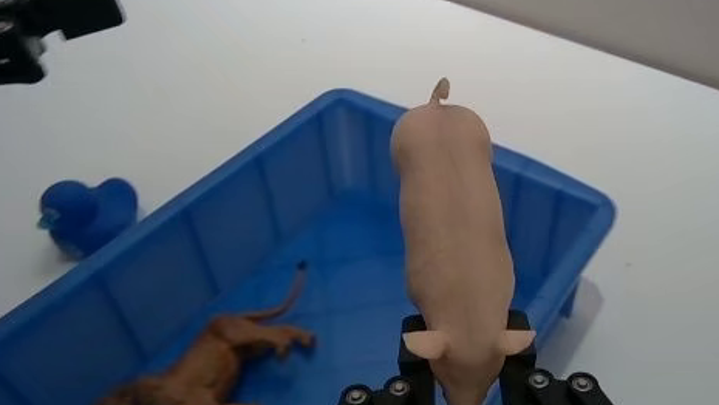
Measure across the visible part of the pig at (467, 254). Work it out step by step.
Real size ≈ 2.9 cm
Opposite edges: (405, 268), (508, 245)
Size in the image = √((508 - 405)² + (268 - 245)²) = 106 px
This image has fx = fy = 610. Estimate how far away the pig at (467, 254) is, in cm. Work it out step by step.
Depth = focal length · real size / size in the image = 610 · 2.9 / 106 = 16.7 cm
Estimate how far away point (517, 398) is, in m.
0.149
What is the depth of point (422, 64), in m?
0.508
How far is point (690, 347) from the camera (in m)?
0.315
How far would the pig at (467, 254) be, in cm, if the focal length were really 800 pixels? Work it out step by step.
Depth = focal length · real size / size in the image = 800 · 2.9 / 106 = 21.9 cm
